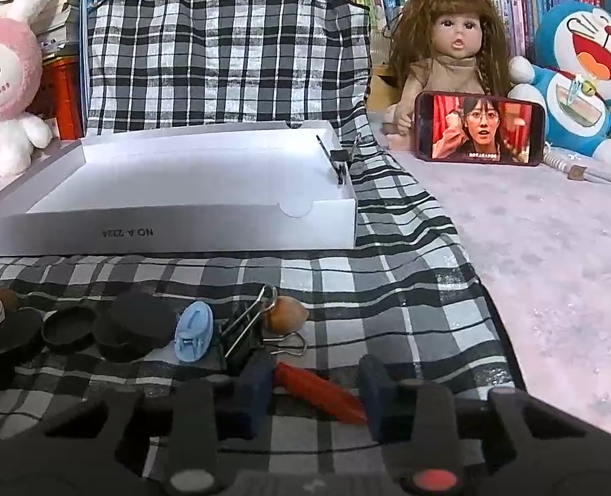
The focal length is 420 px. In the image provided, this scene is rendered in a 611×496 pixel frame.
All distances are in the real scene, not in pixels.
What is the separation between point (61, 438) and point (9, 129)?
58.0 cm

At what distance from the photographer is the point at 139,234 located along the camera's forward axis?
0.257m

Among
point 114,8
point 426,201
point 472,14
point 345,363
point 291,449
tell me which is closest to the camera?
point 291,449

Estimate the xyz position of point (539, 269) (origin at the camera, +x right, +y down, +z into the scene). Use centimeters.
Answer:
(15.7, 1.4, 24.8)

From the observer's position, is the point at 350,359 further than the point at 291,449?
Yes

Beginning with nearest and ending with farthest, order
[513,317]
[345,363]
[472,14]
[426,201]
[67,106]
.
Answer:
[345,363] → [513,317] → [426,201] → [472,14] → [67,106]

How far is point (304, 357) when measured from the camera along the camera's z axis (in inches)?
7.34

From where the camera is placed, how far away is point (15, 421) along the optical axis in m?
0.141

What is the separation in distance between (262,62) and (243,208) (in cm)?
34.9

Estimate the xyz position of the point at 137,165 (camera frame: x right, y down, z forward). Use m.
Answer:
(-0.183, -0.091, 0.423)

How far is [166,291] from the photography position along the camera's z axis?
0.223 meters

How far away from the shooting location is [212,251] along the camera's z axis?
0.868ft

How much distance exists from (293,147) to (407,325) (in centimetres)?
30.2

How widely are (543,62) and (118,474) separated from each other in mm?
642

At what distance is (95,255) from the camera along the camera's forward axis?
264 mm

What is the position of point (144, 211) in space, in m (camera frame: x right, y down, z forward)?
(-0.102, -0.024, 0.251)

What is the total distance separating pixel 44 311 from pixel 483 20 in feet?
1.813

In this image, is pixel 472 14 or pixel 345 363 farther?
pixel 472 14

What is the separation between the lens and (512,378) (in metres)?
0.159

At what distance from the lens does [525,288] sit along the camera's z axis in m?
0.230

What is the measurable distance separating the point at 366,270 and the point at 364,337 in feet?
0.204

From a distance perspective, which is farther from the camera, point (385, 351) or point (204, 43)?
point (204, 43)

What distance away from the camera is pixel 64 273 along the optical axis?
0.801 feet
